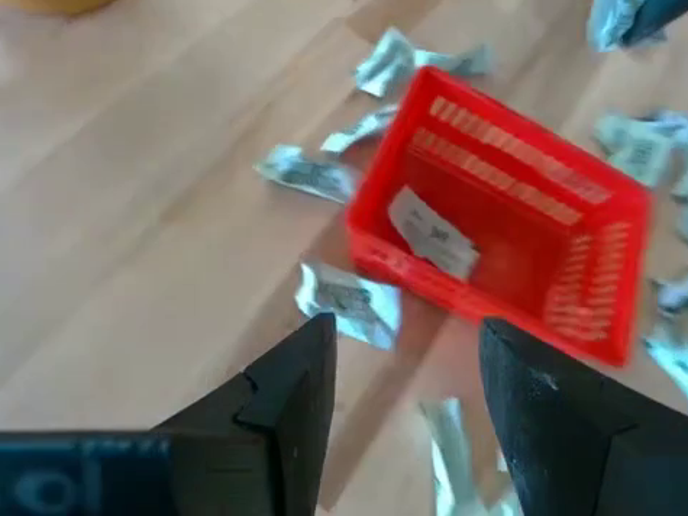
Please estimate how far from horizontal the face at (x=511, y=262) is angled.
roughly 2 deg
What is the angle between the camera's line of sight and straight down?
roughly 24 deg
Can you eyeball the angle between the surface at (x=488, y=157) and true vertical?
roughly 5 deg
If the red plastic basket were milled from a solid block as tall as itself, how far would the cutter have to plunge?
roughly 5.7 cm
